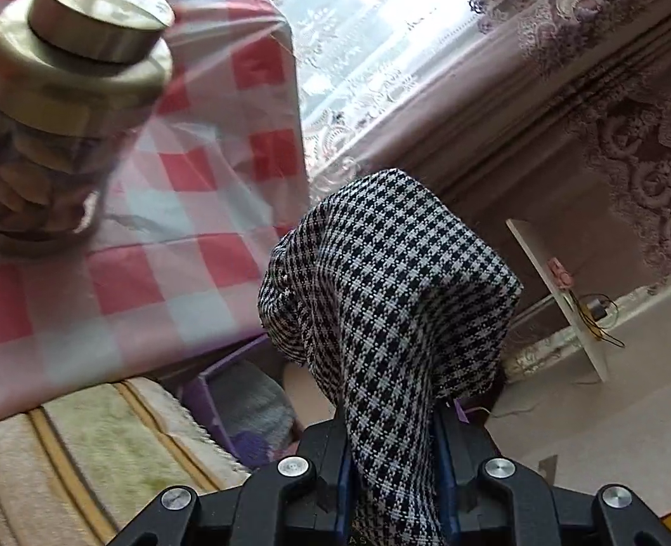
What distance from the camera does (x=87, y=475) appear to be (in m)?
0.134

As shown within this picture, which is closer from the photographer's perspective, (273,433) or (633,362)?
(273,433)

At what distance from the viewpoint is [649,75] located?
1.140 meters

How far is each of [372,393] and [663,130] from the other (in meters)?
1.921

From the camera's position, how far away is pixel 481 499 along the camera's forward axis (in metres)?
0.064

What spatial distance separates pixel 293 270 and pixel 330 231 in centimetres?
2.2

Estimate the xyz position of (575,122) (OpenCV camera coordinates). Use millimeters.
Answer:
(1009, -669, 1369)

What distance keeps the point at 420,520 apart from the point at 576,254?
6.087ft

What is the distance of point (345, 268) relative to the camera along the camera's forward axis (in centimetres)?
9.5

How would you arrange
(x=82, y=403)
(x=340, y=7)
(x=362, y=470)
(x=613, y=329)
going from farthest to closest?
(x=613, y=329) → (x=340, y=7) → (x=82, y=403) → (x=362, y=470)

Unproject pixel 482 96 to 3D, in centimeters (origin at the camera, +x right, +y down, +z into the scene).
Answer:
(41.8, -53.2, 101.9)

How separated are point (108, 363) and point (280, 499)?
0.214 meters

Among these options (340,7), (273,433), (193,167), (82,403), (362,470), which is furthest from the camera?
(340,7)

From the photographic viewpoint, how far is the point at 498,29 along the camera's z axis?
97.4 centimetres

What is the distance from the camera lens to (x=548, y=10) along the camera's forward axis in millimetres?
832

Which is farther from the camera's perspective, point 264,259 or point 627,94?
point 627,94

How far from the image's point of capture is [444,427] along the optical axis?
0.289 feet

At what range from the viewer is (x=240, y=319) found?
0.331m

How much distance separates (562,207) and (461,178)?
0.492 meters

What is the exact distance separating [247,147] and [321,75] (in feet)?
2.454

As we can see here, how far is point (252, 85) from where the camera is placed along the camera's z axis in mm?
393

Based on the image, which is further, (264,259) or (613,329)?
(613,329)

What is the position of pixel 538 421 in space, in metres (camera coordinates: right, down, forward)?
(0.859, 0.641, 1.432)
